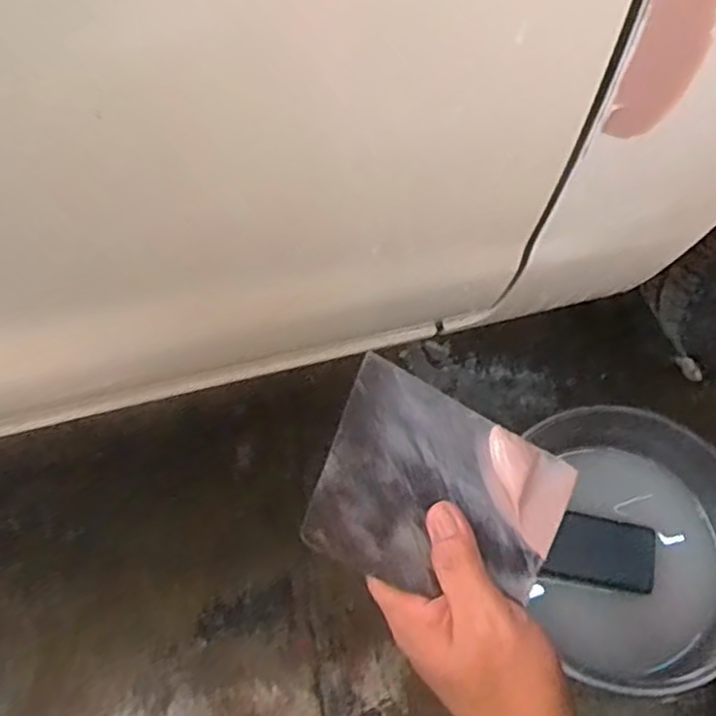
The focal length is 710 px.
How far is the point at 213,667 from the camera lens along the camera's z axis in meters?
0.798

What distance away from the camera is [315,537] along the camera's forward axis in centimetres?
33.2

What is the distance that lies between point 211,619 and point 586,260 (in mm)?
604

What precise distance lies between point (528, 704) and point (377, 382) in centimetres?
16.1

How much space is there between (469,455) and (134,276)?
0.274 meters

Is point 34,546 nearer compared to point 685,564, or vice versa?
point 685,564

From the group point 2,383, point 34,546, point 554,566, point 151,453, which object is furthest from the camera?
point 151,453

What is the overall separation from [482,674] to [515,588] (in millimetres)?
57

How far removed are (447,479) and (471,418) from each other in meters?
0.035

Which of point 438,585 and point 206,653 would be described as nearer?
point 438,585

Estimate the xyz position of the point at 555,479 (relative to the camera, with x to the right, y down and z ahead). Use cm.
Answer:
(11.0, 6.8, 39.3)

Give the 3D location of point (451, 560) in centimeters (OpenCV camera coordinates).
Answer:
(4.5, 9.5, 34.0)

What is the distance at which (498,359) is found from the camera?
3.049ft

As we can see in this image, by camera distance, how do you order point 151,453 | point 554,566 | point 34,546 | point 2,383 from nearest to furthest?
point 2,383
point 554,566
point 34,546
point 151,453

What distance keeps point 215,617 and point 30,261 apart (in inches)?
19.97

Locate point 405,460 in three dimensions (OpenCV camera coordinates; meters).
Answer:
(0.024, 0.051, 0.360)

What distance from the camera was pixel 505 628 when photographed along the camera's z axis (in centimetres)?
32.7

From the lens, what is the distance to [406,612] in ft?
1.115

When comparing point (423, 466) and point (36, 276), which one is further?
point (36, 276)

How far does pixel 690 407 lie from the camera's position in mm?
879

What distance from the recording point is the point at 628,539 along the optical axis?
64.3 centimetres

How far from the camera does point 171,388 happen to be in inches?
21.24

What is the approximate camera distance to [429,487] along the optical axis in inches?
14.25
